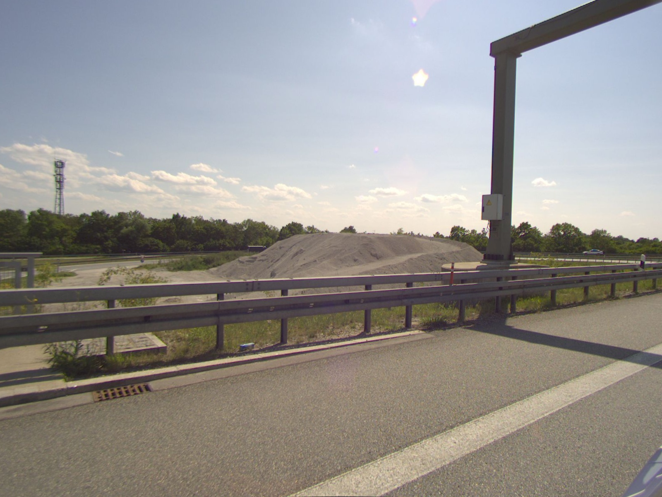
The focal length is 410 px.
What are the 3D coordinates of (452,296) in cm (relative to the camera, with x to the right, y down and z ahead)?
(242, 91, 806)

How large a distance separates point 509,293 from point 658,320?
9.18 feet

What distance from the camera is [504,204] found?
1202 centimetres

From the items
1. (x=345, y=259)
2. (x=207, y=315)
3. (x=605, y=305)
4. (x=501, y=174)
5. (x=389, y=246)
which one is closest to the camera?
(x=605, y=305)

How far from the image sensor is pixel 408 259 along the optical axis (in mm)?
57407

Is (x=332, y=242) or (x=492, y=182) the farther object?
(x=332, y=242)

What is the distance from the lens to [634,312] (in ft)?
30.1

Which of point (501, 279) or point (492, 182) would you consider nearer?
point (501, 279)

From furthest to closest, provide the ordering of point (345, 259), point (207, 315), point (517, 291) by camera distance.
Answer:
point (345, 259) → point (207, 315) → point (517, 291)

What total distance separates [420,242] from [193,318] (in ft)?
154

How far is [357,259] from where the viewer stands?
60.6 metres

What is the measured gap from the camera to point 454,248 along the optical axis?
72004 millimetres

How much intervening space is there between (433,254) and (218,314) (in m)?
35.6

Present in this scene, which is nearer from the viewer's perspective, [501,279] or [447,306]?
[501,279]

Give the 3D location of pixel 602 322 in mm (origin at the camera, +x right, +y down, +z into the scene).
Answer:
(5277, 1380, 7826)

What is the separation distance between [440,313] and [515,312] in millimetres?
1667

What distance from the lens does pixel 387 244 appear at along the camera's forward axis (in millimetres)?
66539

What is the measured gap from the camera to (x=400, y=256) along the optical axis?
63814mm

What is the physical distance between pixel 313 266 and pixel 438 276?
47613 mm

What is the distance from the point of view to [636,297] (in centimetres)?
1175

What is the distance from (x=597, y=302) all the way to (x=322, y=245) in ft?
202

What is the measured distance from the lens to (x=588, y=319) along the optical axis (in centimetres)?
824

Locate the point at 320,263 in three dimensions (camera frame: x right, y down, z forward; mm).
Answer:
(-1342, 1981, 57259)
